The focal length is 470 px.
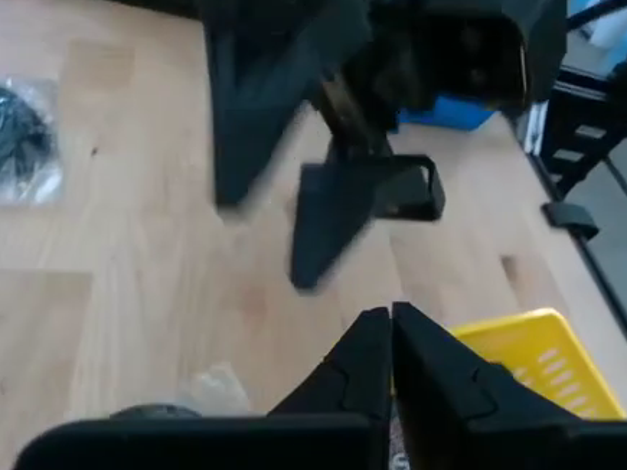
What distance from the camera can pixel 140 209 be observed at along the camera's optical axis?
291 millimetres

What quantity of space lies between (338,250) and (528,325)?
13.4cm

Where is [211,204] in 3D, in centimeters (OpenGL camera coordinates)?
(-6.6, 2.0, -30.9)

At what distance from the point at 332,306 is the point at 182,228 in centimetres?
10.3

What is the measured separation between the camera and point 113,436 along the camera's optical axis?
0.121ft

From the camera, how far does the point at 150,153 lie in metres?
0.32

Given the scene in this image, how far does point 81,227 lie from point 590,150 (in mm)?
635

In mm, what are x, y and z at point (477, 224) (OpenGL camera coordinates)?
(135, 9, -375)

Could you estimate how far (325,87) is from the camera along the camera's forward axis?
0.617 feet

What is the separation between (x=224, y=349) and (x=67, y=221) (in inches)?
4.59

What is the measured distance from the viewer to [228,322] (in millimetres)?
262

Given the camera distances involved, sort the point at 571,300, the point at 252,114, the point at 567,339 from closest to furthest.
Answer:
1. the point at 252,114
2. the point at 567,339
3. the point at 571,300

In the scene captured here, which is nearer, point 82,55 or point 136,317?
point 136,317

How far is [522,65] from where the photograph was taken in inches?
6.55

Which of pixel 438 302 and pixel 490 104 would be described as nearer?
pixel 490 104

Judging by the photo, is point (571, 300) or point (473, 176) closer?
point (571, 300)

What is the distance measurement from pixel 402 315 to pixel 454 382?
0.03m

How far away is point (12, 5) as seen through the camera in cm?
37.6

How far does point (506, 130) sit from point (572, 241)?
148 millimetres

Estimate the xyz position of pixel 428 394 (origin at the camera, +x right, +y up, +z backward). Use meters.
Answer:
(0.018, -0.025, -0.073)

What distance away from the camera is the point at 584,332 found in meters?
0.33

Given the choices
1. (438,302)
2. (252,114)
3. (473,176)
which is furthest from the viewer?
(473,176)

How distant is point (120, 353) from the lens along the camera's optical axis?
9.27 inches
